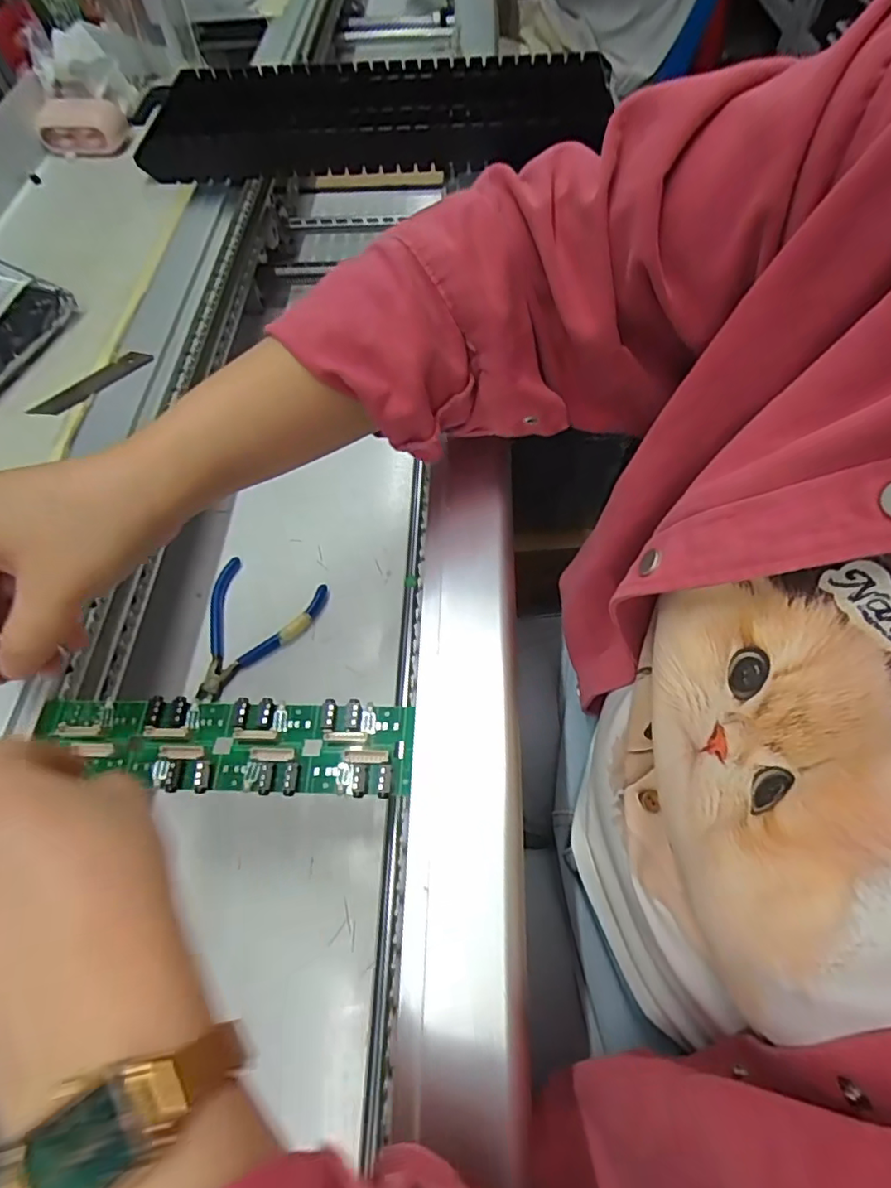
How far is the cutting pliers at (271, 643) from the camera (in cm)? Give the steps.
Edges: (240, 561), (198, 700)
True span across the line of sight: about 10.4 cm
Apparent span = sqrt((240 - 198)^2 + (700 - 561)^2) = 145 px
Focal length: about 570 px
Depth = focal length * true span / apparent span = 570 * 10.4 / 145 = 40.9 cm
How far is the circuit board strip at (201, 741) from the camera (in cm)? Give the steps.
Edges: (35, 736), (413, 746)
True span across the line of sight: about 18.0 cm
Apparent span = sqrt((413 - 35)^2 + (746 - 736)^2) = 378 px
Depth = focal length * true span / apparent span = 570 * 18.0 / 378 = 27.1 cm
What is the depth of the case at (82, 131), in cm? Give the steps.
Edges: (35, 127), (130, 127)
True span across the line of sight: about 8.4 cm
Apparent span = 130 - 35 = 95 px
Depth = focal length * true span / apparent span = 570 * 8.4 / 95 = 50.4 cm
